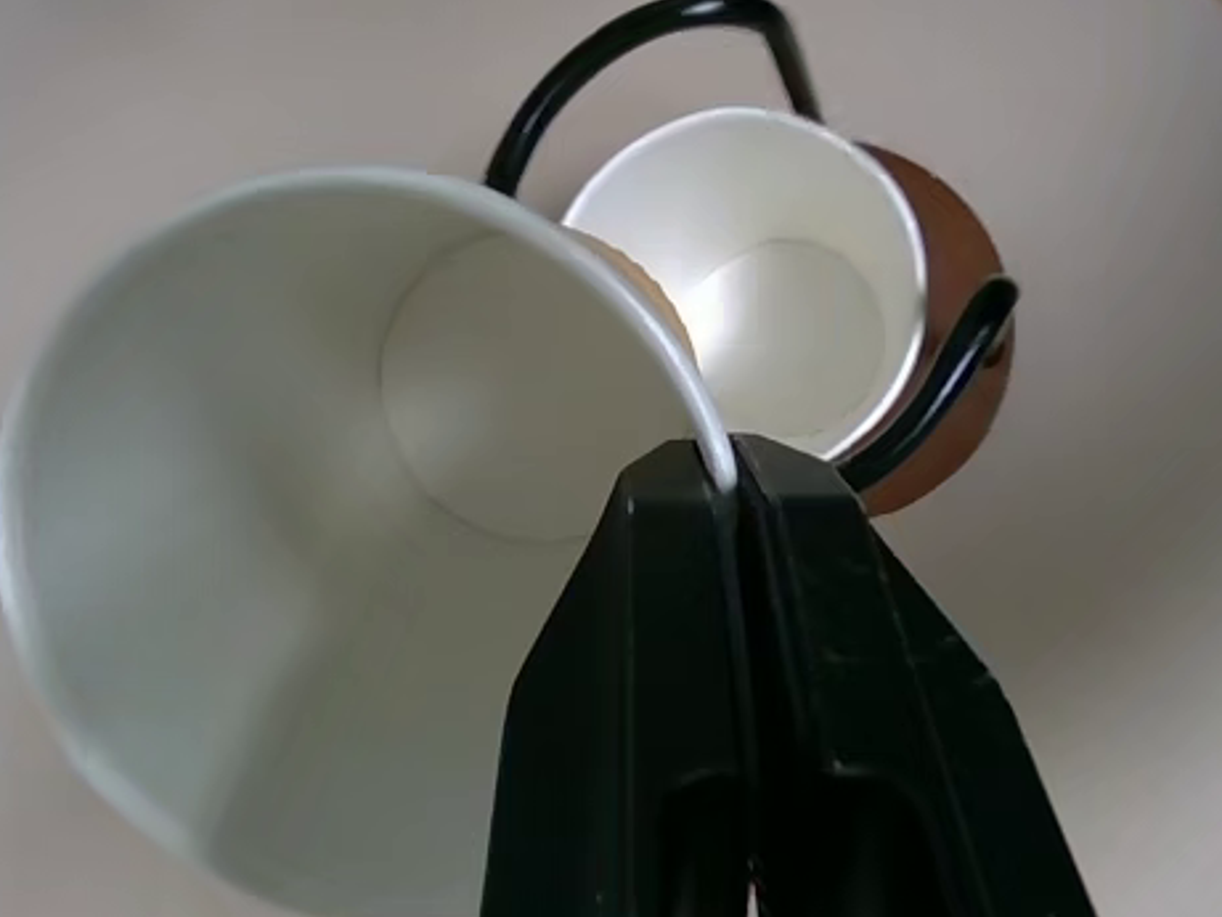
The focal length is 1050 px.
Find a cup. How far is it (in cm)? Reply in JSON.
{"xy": [316, 441], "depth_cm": 14.2}
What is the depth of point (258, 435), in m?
0.13
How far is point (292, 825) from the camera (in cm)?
9.9
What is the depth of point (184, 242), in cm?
9.5
